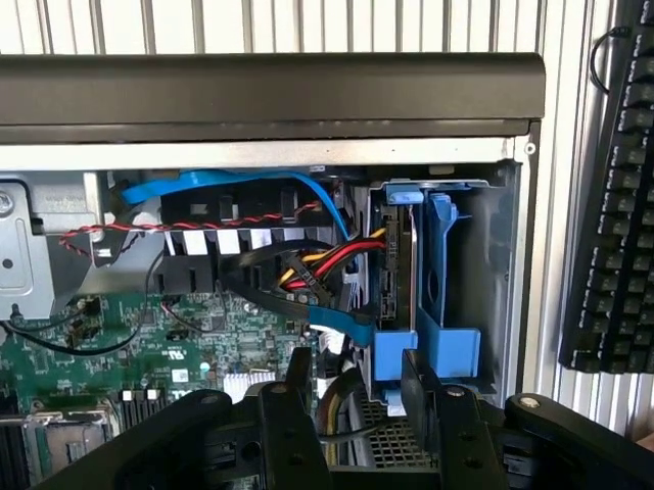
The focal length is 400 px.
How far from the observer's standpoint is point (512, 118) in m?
0.175

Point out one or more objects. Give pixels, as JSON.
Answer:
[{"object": "flat blue data cable", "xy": [245, 177]}, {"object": "bright blue plastic carrier", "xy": [394, 355]}]

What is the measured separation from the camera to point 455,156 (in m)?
0.178

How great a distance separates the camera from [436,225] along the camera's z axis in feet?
0.751

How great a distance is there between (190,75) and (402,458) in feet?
0.814

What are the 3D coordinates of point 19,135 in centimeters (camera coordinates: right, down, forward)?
(-13.0, -4.8, 16.8)

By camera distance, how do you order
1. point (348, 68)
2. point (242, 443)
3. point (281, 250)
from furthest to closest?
point (281, 250), point (348, 68), point (242, 443)

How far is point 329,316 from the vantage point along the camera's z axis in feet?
0.530

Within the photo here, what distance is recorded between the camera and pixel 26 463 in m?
0.354

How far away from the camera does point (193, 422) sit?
8.9 centimetres

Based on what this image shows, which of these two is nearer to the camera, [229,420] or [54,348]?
[229,420]

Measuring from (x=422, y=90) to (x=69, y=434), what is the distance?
39.6 centimetres

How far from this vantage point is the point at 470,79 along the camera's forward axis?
171 millimetres

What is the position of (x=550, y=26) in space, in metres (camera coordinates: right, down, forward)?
(0.187, -0.188, 0.333)

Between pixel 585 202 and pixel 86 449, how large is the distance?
501mm

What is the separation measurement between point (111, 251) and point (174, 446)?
5.30 inches

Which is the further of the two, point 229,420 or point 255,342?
point 255,342

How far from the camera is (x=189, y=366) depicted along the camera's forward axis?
13.73 inches
